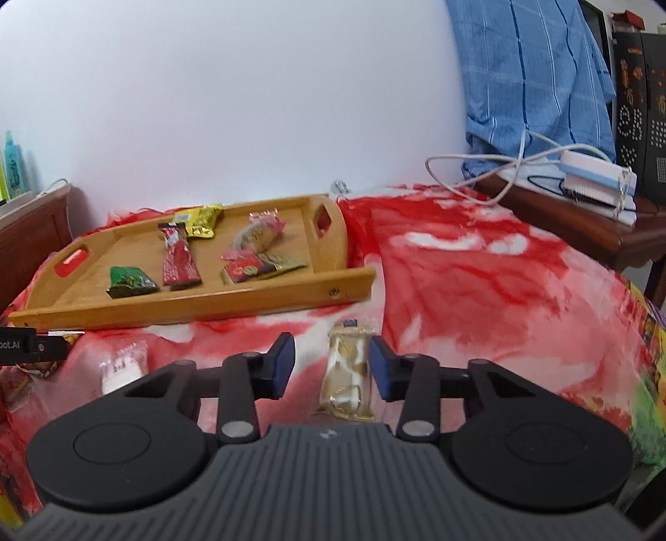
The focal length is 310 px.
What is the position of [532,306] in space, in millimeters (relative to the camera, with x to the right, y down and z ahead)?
(166, 33, 216)

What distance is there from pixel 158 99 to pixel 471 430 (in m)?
0.73

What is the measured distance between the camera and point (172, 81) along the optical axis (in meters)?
0.51

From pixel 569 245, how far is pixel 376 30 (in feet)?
1.82

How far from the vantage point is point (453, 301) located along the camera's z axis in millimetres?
229

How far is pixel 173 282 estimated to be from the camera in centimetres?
25.2

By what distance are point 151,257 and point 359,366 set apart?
12.01 inches

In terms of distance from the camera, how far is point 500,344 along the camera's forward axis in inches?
7.23

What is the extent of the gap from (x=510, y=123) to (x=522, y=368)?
0.59 meters

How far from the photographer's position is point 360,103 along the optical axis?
0.59 metres

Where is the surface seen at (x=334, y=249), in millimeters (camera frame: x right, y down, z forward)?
(4, -14, 258)

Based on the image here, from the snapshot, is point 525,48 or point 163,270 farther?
point 525,48

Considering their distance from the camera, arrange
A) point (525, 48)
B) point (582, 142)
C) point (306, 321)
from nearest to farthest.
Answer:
point (306, 321) < point (525, 48) < point (582, 142)

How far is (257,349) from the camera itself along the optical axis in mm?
198

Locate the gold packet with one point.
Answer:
(346, 373)

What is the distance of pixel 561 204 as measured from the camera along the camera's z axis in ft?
1.25

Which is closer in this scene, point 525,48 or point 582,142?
point 525,48

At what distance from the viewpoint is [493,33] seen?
0.46 metres
